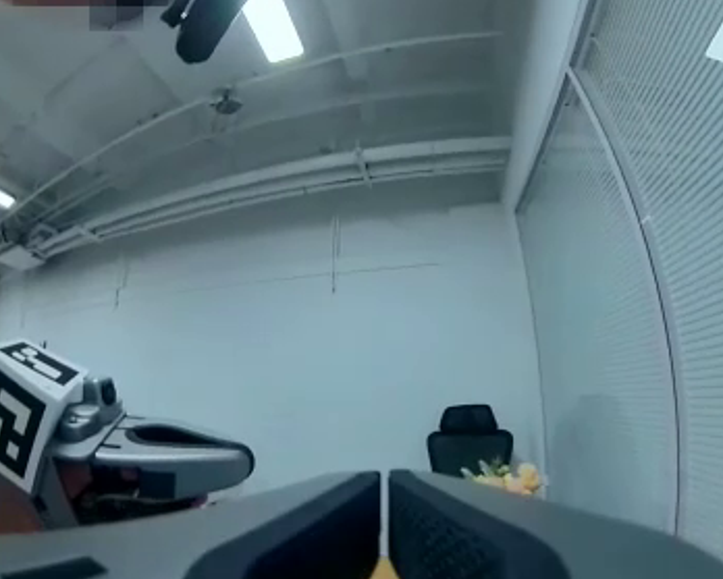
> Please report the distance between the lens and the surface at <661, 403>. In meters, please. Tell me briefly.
It's 0.6 meters away.
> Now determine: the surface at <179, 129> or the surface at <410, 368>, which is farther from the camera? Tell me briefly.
The surface at <179, 129> sits farther back.
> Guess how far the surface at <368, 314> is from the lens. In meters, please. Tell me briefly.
Around 2.2 meters.
